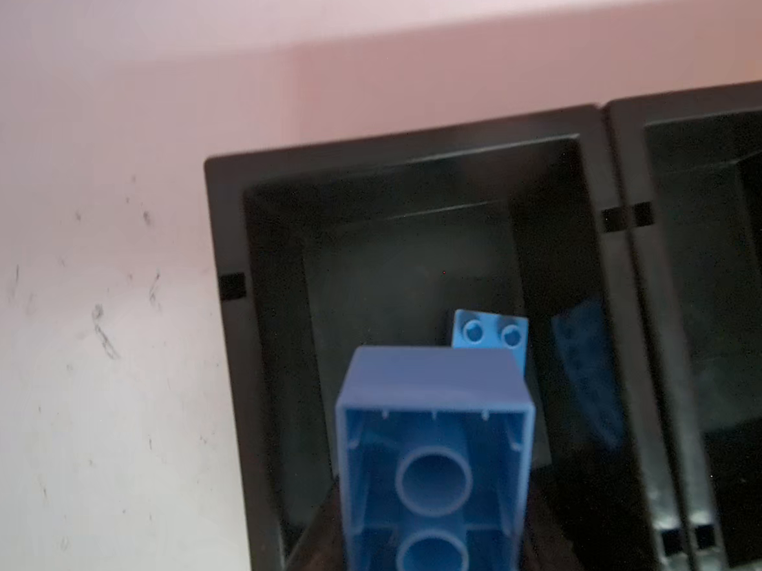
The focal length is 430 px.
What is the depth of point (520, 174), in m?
0.160
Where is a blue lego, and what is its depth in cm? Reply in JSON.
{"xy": [483, 330], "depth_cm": 18.3}
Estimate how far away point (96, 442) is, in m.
0.185
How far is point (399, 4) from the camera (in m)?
0.216
